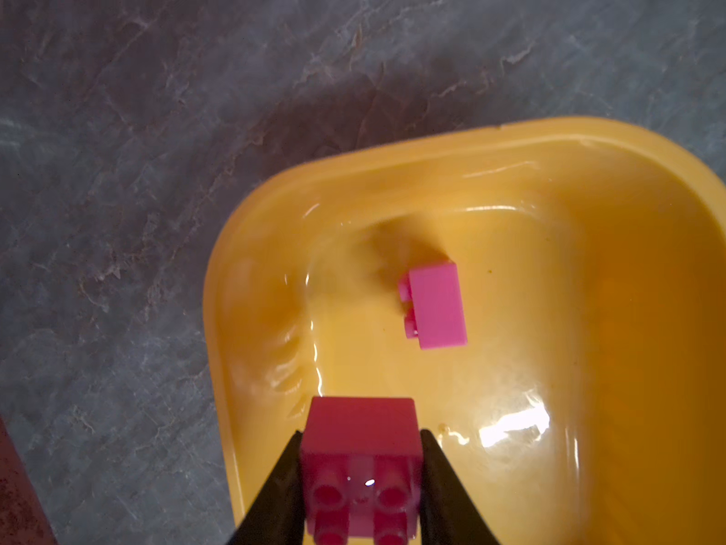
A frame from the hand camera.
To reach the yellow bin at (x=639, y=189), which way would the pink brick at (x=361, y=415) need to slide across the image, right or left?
right
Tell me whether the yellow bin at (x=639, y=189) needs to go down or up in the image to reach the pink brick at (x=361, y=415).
down
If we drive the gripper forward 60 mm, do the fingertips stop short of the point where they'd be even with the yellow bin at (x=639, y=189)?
no
